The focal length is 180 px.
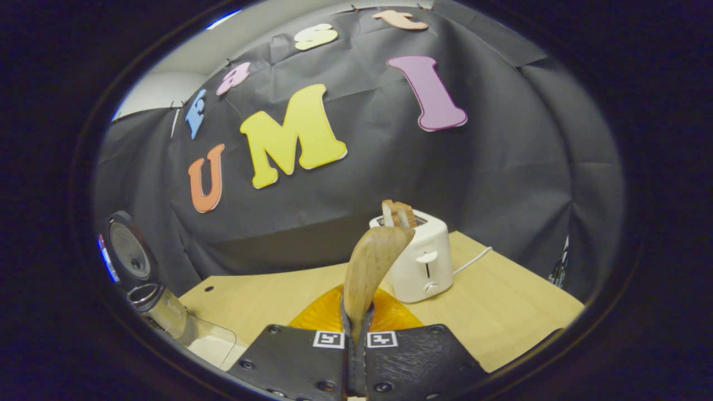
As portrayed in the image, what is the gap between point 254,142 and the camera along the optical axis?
20.69 inches

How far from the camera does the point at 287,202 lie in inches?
21.77

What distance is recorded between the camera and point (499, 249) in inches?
18.77

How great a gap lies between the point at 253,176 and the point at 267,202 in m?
0.123

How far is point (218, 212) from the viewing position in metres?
0.626

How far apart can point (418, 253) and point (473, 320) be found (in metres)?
0.173

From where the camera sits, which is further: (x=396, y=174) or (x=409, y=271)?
(x=396, y=174)

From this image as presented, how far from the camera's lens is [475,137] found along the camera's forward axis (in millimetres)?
393

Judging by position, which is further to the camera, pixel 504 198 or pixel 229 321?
pixel 504 198

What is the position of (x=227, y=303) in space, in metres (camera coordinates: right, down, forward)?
(-0.441, 0.341, 0.454)

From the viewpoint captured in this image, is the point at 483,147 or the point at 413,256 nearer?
the point at 413,256

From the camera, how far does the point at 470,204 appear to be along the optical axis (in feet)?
1.536

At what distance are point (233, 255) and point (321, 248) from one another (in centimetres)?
44.1

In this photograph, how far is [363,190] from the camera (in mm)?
500

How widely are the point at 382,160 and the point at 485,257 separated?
39.4 centimetres

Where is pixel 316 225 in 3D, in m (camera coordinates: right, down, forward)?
(-0.113, 0.027, 0.554)

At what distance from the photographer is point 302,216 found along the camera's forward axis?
55.4 cm

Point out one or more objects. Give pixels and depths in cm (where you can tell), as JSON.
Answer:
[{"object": "rice cooker", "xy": [150, 303]}, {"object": "wooden spoon", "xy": [370, 267]}, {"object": "white toaster", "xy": [420, 267], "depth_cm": 28.2}, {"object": "clear rice container", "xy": [214, 342]}, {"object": "wooden table", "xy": [512, 301]}]
